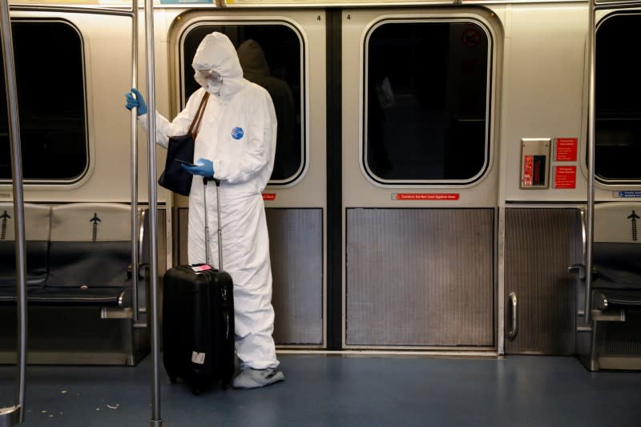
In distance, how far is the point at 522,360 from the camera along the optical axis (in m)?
4.75

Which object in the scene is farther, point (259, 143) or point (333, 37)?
point (333, 37)

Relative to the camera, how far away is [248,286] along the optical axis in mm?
4137

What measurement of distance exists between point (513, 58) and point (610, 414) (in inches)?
96.2

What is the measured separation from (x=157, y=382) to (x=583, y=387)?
2882 mm

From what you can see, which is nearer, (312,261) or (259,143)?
(259,143)

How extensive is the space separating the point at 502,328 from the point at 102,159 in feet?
10.5

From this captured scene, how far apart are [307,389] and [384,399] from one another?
19.6 inches

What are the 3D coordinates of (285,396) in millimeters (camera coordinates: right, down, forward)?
(-214, 1124, 4039)

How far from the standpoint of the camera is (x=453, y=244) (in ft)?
16.0

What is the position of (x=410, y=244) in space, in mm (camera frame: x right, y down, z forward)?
(670, 232, 4902)

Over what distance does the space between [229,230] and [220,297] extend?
44 cm

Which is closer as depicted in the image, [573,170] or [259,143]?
[259,143]

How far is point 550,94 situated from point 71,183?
3571mm

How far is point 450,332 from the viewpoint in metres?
4.93

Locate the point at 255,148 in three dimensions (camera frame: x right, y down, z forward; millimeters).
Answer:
(-400, -397, 4035)

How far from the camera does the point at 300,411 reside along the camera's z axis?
3826 millimetres

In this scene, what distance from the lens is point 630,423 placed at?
3.63 metres

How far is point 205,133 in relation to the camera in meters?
4.18

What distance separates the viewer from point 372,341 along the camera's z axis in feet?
16.3

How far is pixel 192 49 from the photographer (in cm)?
487
